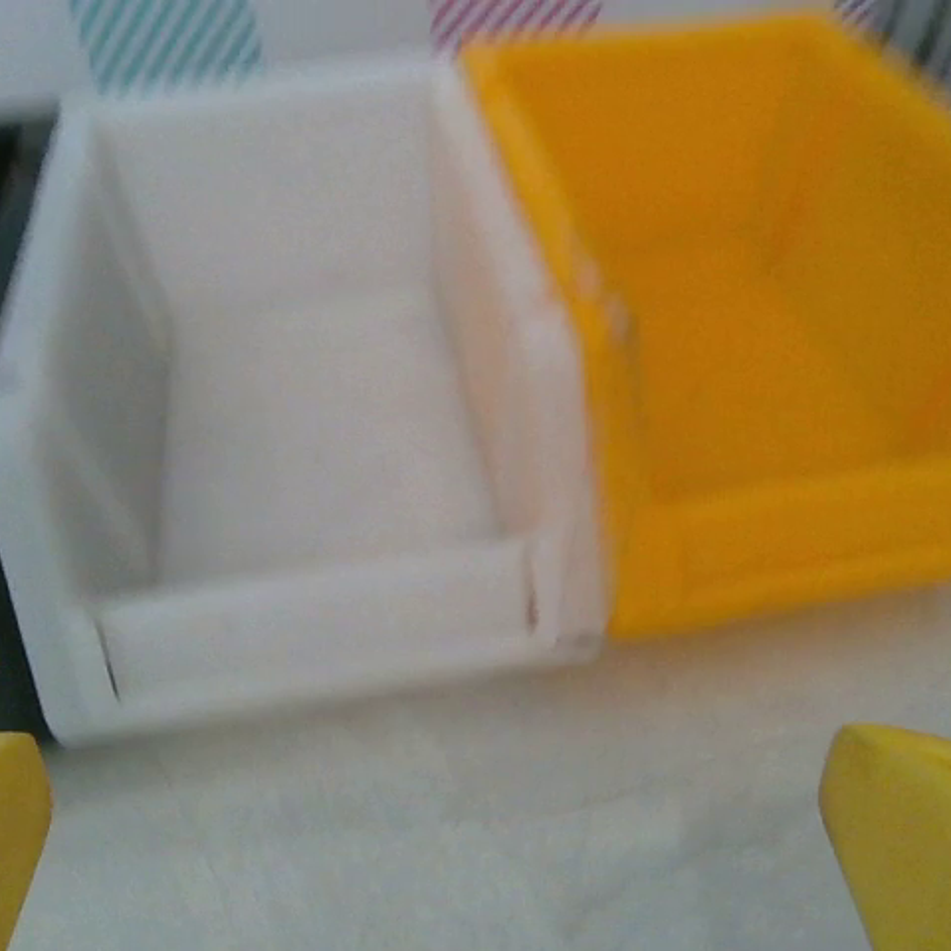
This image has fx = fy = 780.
Question: For the quickest grab of the white bin seen at 282,444, should the gripper parked at the right or left edge of the picture be used?
Answer: left

Question: Compared with panning right, does panning the camera left carry less or more chance of the white bin seen at 282,444 blocking the middle of the view?
Answer: more

